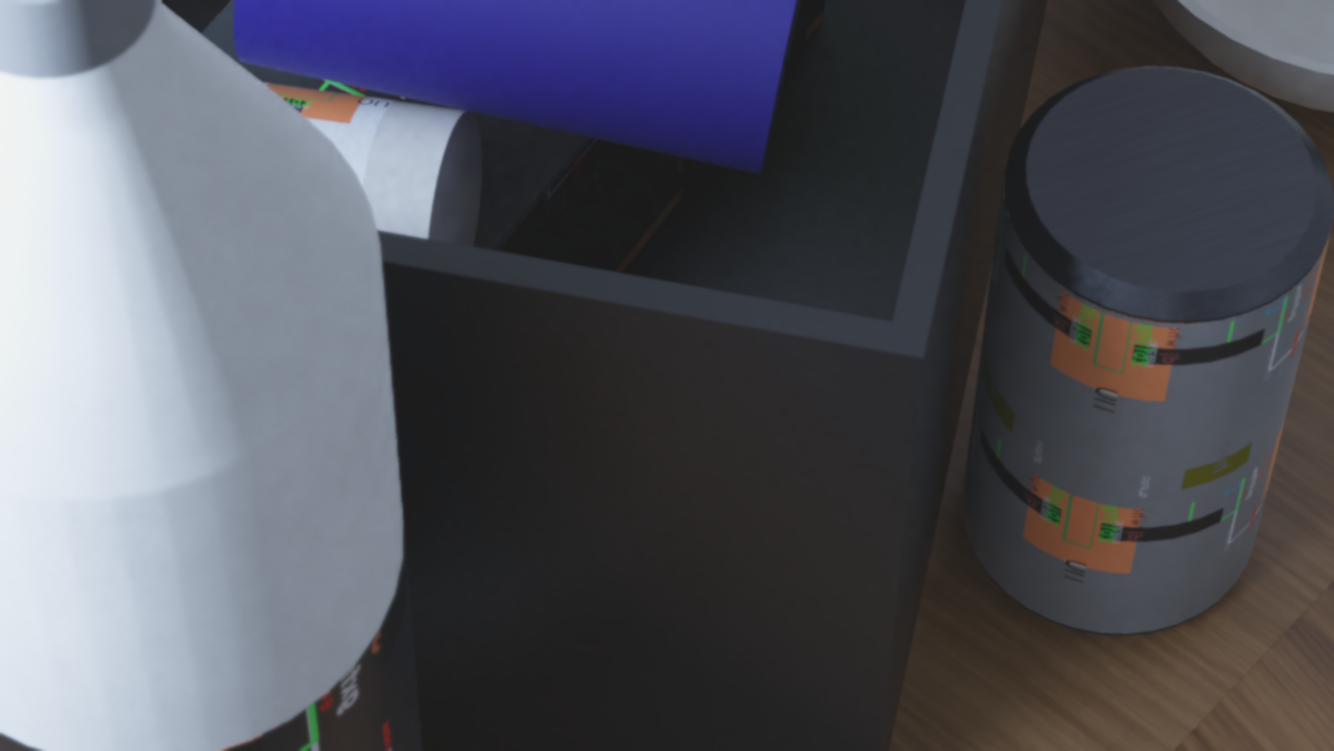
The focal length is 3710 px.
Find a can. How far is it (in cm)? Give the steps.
Pixel: (1141, 345)
Endpoints: (983, 328), (1295, 373)
Apparent size = √((1295 − 983)² + (373 − 328)²) = 315 px
True size ≈ 6.4 cm
Depth = focal length × true size ÷ apparent size = 3710 × 6.4 ÷ 315 = 75.4 cm
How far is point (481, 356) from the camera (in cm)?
68.2
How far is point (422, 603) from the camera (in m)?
0.76
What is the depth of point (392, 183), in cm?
75.5
